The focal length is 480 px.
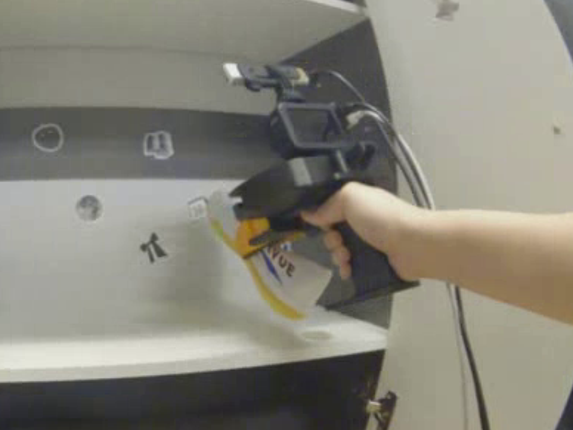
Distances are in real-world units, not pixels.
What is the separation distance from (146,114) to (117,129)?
55 millimetres

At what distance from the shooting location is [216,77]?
0.747 metres

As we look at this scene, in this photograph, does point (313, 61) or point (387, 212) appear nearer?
point (387, 212)

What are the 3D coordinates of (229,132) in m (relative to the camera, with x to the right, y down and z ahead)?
(-0.085, -0.148, 0.752)

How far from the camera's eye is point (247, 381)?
76.3 centimetres

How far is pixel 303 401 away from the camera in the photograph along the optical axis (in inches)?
28.52

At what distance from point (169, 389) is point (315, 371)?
9.30 inches

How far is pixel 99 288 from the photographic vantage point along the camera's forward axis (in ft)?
2.046

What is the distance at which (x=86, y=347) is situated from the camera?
0.429 metres

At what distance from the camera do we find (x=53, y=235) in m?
0.587

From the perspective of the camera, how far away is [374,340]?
1.890 ft

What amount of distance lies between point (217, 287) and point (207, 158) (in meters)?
0.226

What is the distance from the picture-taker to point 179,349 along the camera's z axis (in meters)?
0.463

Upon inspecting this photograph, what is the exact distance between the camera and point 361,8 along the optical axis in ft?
2.020

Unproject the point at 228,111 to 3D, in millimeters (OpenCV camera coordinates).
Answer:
(-84, -187, 754)

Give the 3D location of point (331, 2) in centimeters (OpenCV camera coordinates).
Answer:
(10.0, -31.7, 59.4)

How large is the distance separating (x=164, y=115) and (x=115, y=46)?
143mm

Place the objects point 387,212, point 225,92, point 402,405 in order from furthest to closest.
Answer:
point 225,92
point 402,405
point 387,212

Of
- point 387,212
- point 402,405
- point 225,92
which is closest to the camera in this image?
point 387,212

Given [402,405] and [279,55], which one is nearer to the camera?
[402,405]

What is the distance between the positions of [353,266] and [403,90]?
11.19 inches

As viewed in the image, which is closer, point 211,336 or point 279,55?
point 211,336

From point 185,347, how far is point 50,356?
0.144 m
